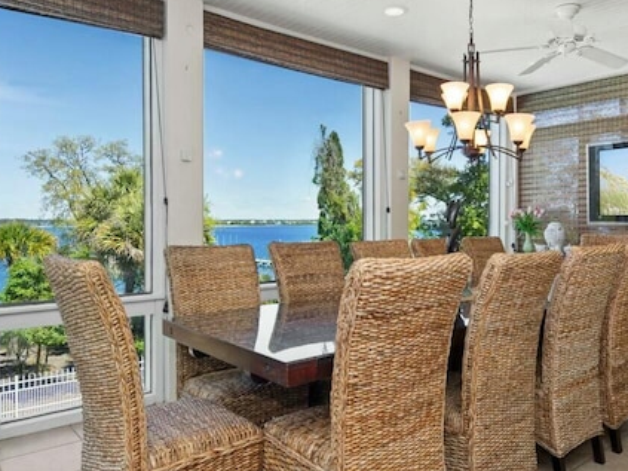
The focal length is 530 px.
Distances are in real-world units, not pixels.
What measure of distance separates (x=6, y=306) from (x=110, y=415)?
1.84m

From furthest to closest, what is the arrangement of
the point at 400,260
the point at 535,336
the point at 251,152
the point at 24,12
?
the point at 251,152
the point at 24,12
the point at 535,336
the point at 400,260

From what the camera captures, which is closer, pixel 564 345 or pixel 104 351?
pixel 104 351

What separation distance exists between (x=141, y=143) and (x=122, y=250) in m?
0.70

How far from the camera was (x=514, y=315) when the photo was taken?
6.06 ft

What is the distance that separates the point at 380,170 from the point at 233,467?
10.8ft

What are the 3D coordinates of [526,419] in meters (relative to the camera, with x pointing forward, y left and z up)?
(2.02, -0.82, -0.71)

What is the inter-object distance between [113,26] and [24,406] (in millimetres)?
2252

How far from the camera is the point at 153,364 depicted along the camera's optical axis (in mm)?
3549

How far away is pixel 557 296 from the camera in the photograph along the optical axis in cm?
212

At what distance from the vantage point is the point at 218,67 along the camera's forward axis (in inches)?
155

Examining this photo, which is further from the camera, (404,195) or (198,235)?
(404,195)

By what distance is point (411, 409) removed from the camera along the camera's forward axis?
1570 mm

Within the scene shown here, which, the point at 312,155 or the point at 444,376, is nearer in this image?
the point at 444,376

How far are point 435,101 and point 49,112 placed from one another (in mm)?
3347

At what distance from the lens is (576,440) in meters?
2.25

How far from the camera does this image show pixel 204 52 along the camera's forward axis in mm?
3724

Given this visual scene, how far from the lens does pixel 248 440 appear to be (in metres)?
1.78

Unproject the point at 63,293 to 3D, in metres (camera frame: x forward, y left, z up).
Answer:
(1.64, 0.73, -0.17)

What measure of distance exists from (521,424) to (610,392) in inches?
30.9

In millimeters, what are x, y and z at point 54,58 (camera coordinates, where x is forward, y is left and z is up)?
(3256, 1537, 1056)

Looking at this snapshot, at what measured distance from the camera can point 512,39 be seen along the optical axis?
4.02 m

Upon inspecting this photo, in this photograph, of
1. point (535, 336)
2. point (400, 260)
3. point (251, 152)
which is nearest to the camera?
point (400, 260)
